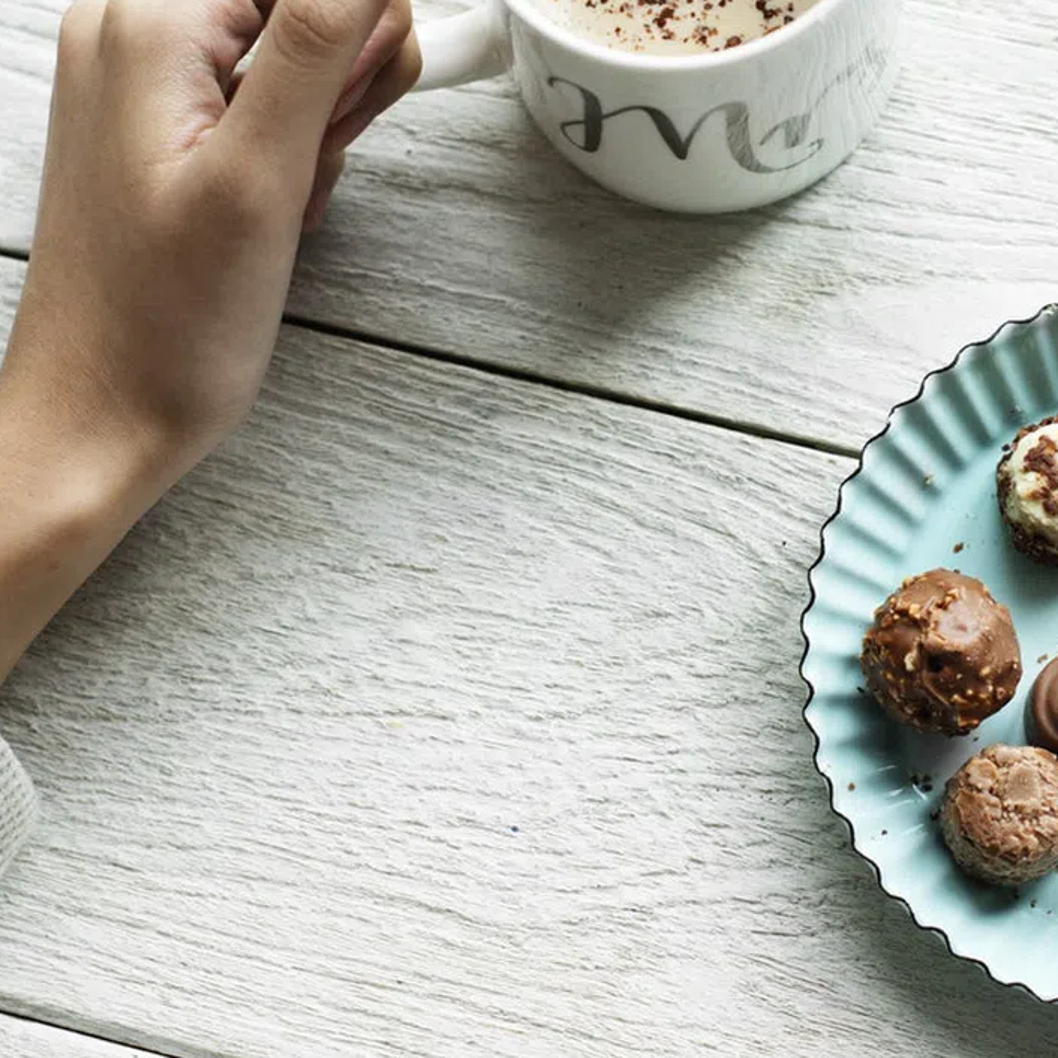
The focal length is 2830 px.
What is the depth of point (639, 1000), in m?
0.59
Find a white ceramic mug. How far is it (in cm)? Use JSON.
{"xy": [679, 95], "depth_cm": 54.3}
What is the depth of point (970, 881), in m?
0.57
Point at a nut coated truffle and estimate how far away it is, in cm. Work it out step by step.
Position in the image: (941, 654)
Edge pixels: (928, 573), (955, 732)
Apparent size = sqrt((955 - 928)^2 + (732 - 573)^2) = 161 px
Actual size: about 3.2 cm
Depth = focal length * actual size / apparent size = 2830 * 3.2 / 161 = 56.2 cm
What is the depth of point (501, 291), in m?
0.62
